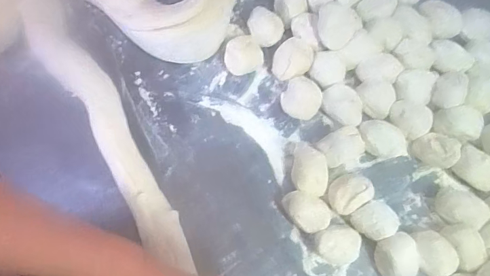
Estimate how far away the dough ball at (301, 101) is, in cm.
52.6
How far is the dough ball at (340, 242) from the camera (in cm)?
46.4
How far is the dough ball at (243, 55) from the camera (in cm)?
53.7
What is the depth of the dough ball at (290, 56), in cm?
52.7
